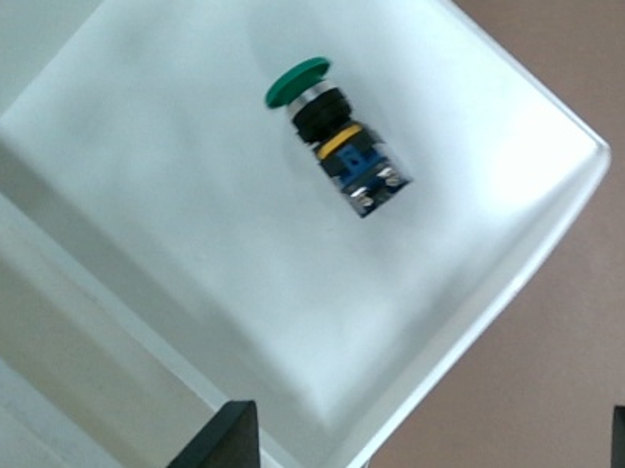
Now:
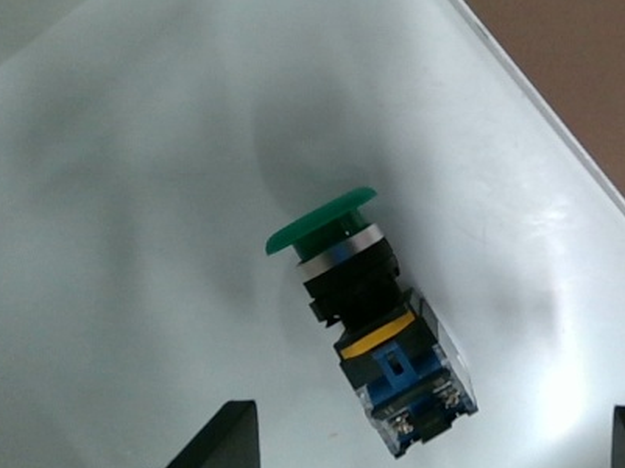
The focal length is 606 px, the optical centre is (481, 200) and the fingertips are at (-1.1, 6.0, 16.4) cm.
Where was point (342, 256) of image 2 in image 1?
[310, 98]
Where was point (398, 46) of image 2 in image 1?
out of view
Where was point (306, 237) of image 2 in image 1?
[285, 88]
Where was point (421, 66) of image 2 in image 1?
out of view
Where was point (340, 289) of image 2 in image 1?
[312, 118]
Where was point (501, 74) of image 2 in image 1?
out of view
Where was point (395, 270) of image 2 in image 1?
[347, 107]
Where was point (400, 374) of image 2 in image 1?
[356, 165]
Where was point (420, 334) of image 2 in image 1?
[365, 138]
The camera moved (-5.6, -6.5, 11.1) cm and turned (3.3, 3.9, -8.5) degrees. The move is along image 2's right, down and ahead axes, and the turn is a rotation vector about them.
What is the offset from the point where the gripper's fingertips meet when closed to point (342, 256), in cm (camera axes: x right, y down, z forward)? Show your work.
Match in image 1: (310, 98)
Lens distortion: small
Corrected for the turn = (310, 98) rotated by (-3.3, -3.9, 8.5) degrees = (281, 104)
Shift in y = 104 − 256 = -152 px
Pixels from centre = 104 − 200 = -96 px
Depth = (focal length × move down − pixels from centre × move ahead) / shift = (606 × (-6.5) − (-96) × 11.1) / (-152) = (-3939 − (-1065.6)) / (-152) = -2873.4 / (-152) = 18.9 cm
Right of the camera = (x − centre x) × depth / focal length = (342 − 481) × 18.9 / 606 = -4.3 cm
Down from the camera = (y − centre y) × depth / focal length = (256 − 200) × 18.9 / 606 = 1.7 cm
From the fingertips = (right, down, depth) − fingertips = (-4.3, 1.7, 18.9) − (-1.1, 6.0, 16.4) = (-3.2, -4.3, 2.5) cm
Between the fingers? no
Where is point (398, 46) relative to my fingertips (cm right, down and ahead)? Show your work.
Match in image 1: out of view, so can't triangulate
Estimated depth ≈ 22.0 cm
Right of the camera = (x − centre x) × depth / focal length = (398 − 481) × 22.0 / 606 = -3.0 cm
Down from the camera = (y − centre y) × depth / focal length = (46 − 200) × 22.0 / 606 = -5.6 cm
From the fingertips = (right, down, depth) − fingertips = (-3.0, -5.6, 22.0) − (-1.1, 6.0, 16.4) = (-1.9, -11.6, 5.6) cm
Between the fingers? no
